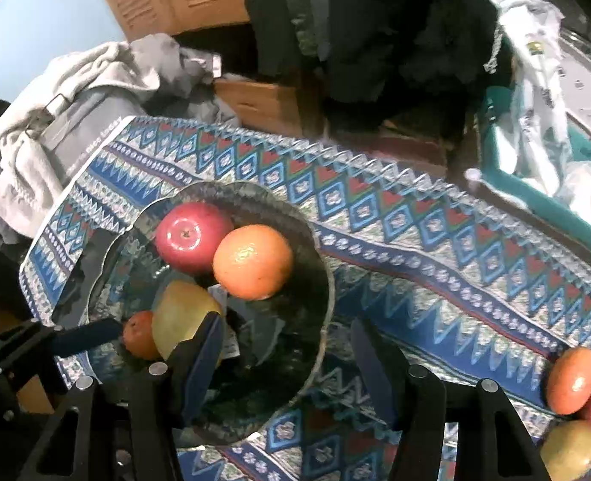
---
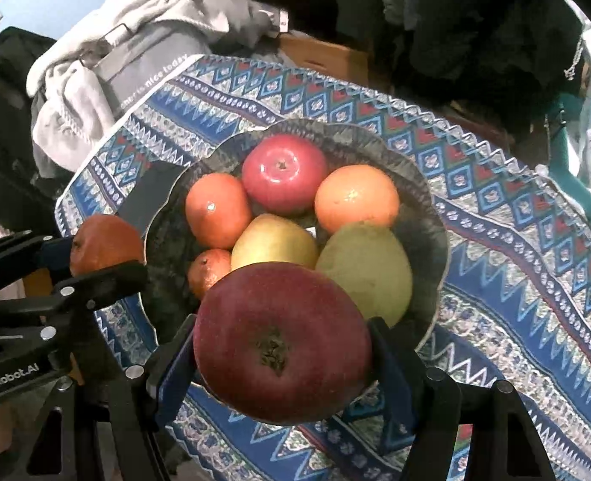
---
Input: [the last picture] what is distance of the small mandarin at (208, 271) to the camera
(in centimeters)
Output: 19.3
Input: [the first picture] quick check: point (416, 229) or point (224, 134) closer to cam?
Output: point (416, 229)
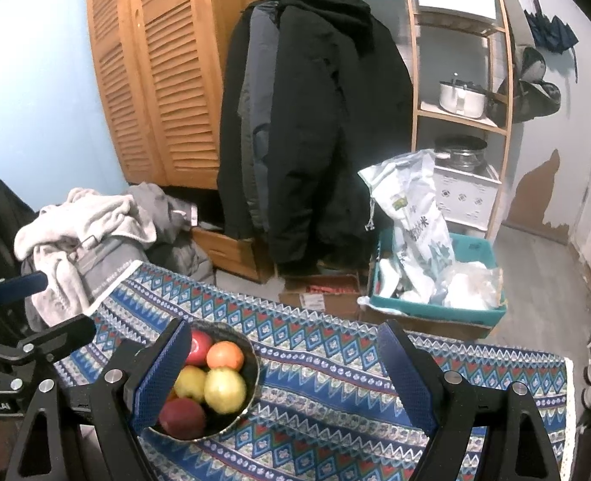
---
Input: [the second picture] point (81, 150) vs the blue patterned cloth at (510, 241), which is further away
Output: point (81, 150)
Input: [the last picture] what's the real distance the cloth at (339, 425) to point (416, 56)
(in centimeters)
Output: 84.9
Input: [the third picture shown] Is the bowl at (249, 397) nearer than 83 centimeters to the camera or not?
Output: yes
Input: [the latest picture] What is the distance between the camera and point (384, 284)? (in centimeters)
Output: 62.1
